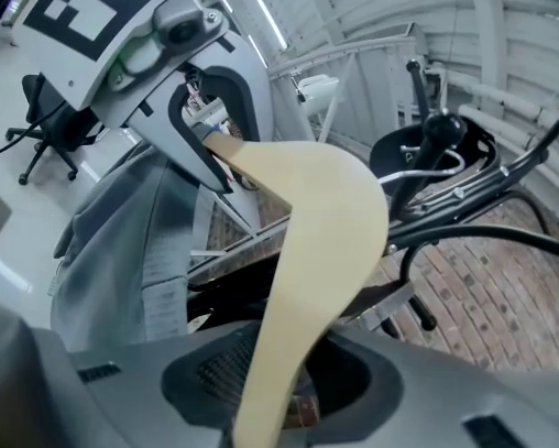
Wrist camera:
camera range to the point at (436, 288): 42.5 cm
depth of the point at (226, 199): 70.4 cm
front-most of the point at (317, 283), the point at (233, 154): The point at (317, 283)
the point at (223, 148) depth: 14.1 cm
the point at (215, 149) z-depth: 14.5 cm
